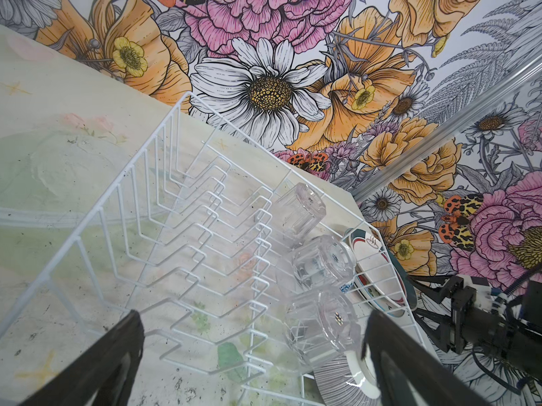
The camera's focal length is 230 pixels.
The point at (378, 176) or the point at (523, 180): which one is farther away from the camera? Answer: the point at (378, 176)
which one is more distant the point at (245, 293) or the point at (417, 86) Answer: the point at (417, 86)
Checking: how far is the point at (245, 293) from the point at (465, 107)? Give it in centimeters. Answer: roughly 83cm
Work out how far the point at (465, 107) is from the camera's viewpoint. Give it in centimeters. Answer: roughly 72cm
